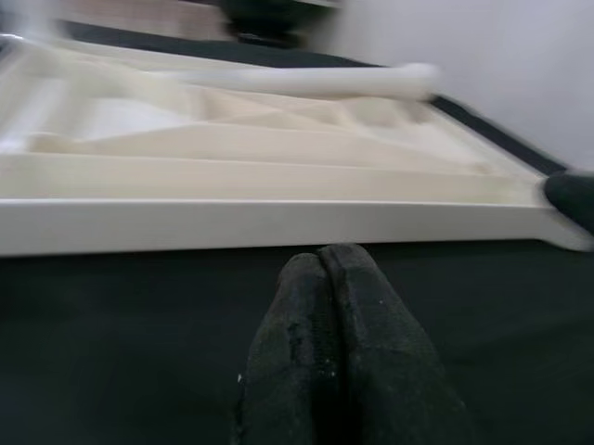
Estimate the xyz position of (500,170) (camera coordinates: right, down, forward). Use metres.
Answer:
(0.166, -0.043, 0.312)

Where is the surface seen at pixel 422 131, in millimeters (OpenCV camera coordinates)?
(117, -86, 360)

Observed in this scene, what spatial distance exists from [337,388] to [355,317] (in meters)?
0.01

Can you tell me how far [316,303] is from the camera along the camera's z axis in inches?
2.84

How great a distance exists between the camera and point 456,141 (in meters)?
0.35

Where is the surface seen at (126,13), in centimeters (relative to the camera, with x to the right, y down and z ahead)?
(-42.6, -51.2, 92.3)

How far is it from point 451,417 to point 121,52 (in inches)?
12.41

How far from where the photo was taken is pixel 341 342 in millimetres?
68

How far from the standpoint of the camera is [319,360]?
64 millimetres

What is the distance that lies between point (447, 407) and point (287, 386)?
2.4 cm

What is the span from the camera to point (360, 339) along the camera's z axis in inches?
2.49

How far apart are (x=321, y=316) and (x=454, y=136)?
32.9cm

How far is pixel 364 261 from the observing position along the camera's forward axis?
84 millimetres

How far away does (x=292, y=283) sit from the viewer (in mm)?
73

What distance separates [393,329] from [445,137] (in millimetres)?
327

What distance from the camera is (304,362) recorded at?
6.4 cm

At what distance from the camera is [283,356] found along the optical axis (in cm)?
6.4

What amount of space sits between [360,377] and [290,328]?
1.4cm
